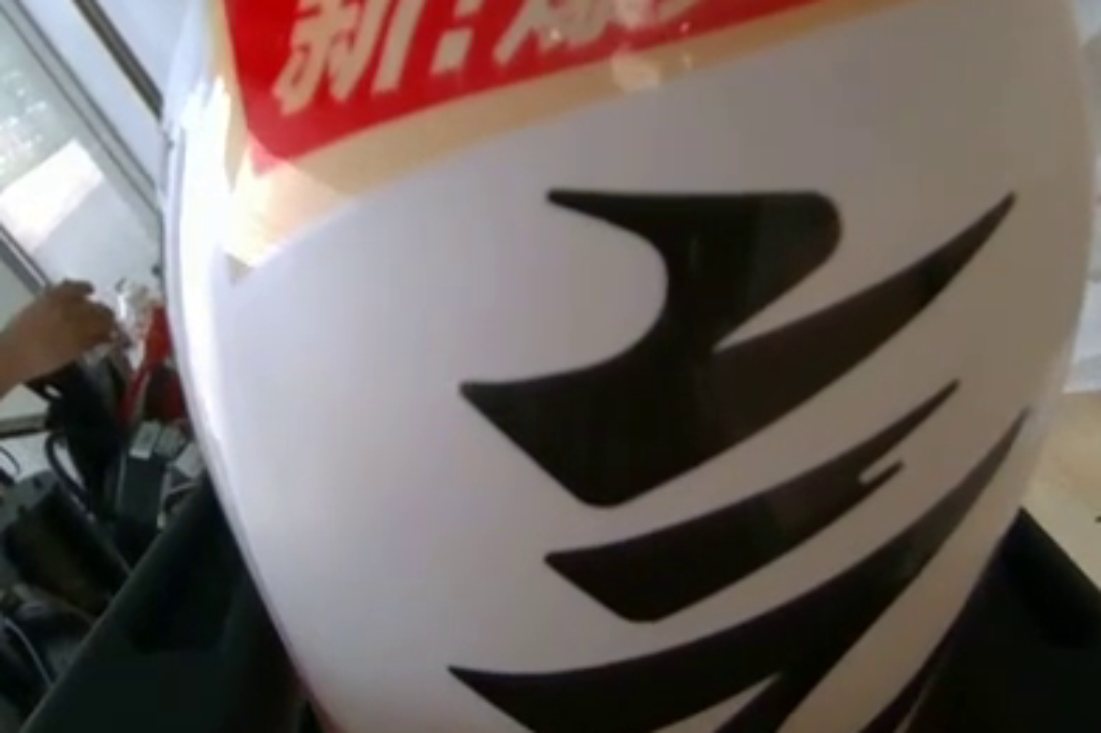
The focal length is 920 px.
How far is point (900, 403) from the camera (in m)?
0.061
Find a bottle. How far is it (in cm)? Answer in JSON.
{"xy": [633, 217], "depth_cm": 5.4}
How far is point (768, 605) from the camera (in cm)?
6.7
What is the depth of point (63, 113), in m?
2.832
